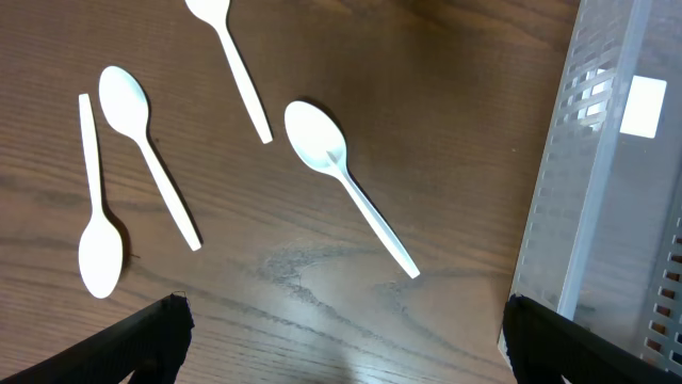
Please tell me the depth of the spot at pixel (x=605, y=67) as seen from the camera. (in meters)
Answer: approximately 0.202 m
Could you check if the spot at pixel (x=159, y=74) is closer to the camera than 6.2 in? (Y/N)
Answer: N
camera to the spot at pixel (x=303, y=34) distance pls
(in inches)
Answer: approximately 10.9 in
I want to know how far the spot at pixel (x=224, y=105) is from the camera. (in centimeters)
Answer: approximately 28.2 cm
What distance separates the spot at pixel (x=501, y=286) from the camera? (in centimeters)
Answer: approximately 27.7 cm
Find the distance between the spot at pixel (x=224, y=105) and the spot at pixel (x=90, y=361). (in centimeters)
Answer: approximately 24.9 cm
